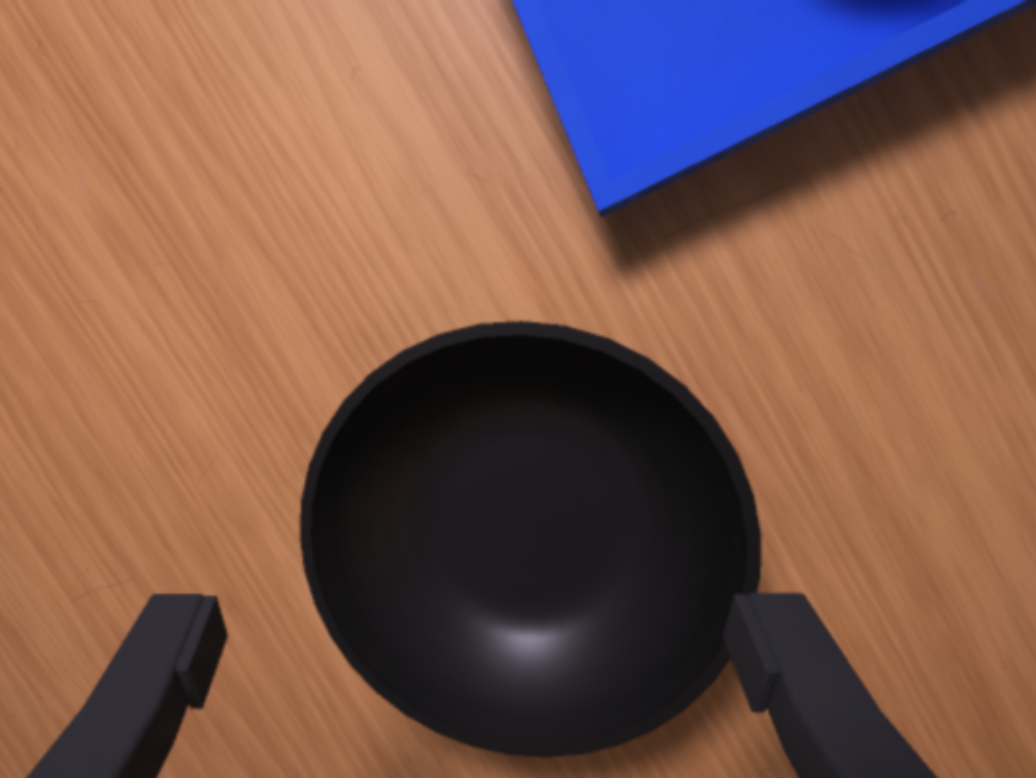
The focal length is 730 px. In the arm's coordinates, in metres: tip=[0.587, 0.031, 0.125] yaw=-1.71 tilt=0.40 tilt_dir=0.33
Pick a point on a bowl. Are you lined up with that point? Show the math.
Bowl: pixel (528, 538)
Where the gripper would land: (526, 487)
Gap right in the picture ≈ 0.001 m
Gap up in the picture ≈ -0.014 m
Picture right, in the arm's axes = (cos(yaw), sin(yaw)) = (cos(-1.71), sin(-1.71)) = (-0.139, -0.990)
Picture up, in the arm's axes = (-sin(yaw), cos(yaw)) = (0.990, -0.139)
Move = gap right × picture right + gap up × picture up = 0.001 × (-0.139, -0.990) + (-0.014) × (0.990, -0.139) = (-0.014, 0.001) m
Goal = tip + move = (0.587, 0.031) + (-0.014, 0.001) = (0.573, 0.032) m
Distance to move = √((-0.014)² + 0.001²) = 0.014 m
Lined up (within 0.02 m)? 0.014 < 0.02, so yes
